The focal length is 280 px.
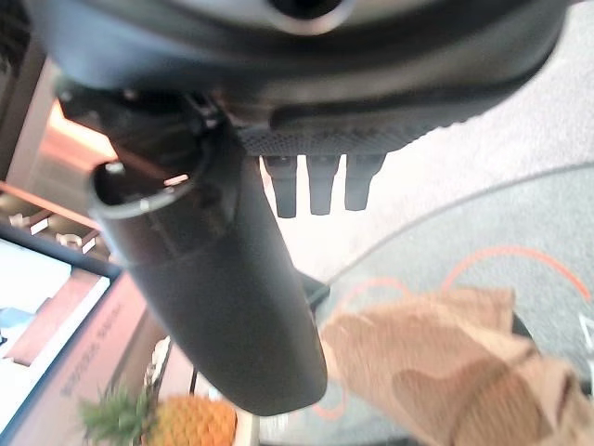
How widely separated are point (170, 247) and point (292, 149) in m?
0.04

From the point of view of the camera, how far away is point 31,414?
1.19 m

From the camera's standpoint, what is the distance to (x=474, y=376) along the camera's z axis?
176mm

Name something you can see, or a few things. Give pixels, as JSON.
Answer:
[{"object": "pineapple", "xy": [176, 424]}, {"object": "crumpled tan cloth", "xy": [445, 353]}]

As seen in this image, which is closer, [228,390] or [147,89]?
[147,89]

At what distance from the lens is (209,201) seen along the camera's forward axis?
68mm

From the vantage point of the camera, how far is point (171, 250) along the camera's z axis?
7.1 cm

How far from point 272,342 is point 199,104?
7.8 centimetres

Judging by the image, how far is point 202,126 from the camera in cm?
6.4

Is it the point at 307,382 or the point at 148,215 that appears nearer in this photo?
the point at 148,215

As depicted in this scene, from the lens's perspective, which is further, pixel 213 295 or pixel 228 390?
pixel 228 390

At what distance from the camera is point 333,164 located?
0.308 ft

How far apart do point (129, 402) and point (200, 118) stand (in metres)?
0.48

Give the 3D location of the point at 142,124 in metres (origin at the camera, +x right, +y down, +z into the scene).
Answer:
(-0.033, -0.023, 0.061)

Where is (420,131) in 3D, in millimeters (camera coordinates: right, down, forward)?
(28, -23, 64)

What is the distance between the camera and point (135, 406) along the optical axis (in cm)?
39.9

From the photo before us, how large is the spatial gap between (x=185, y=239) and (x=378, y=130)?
0.175 feet

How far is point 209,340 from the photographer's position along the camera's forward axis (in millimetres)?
89
